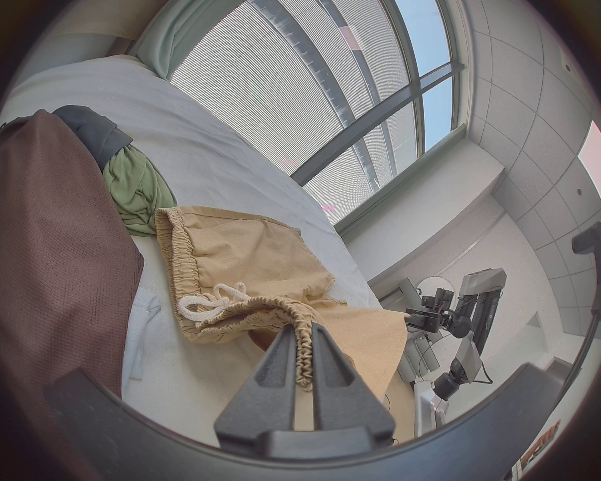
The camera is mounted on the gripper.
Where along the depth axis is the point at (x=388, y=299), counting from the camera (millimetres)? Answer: Around 2292 mm.
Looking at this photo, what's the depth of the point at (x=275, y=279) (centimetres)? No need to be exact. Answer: Around 30 cm.
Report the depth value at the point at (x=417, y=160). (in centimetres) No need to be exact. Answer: Around 178 cm.
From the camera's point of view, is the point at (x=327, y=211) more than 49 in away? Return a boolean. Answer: True
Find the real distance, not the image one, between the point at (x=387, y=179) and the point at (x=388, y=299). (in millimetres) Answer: Around 1810 mm.
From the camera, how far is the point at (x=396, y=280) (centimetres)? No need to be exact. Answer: Around 234 cm.
